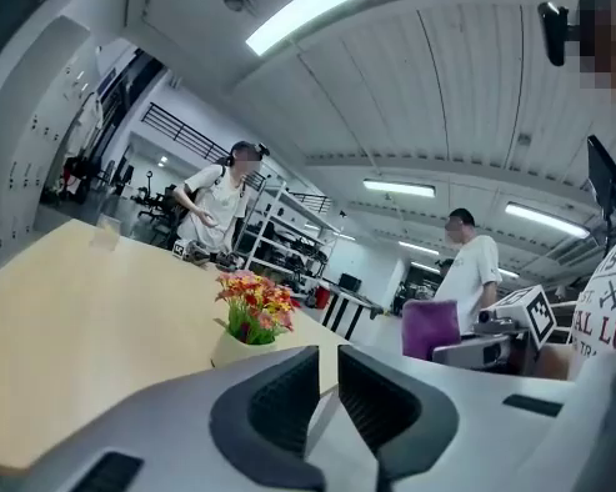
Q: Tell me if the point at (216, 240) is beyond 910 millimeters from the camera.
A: yes
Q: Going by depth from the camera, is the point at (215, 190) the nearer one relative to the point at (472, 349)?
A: no
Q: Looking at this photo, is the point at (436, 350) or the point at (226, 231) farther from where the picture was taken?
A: The point at (226, 231) is further away.
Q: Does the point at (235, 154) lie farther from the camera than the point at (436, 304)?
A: yes
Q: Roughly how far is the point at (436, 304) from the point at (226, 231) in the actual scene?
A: Around 1319 millimeters, point to point.
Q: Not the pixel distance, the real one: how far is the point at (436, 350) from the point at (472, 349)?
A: Approximately 41 millimeters.
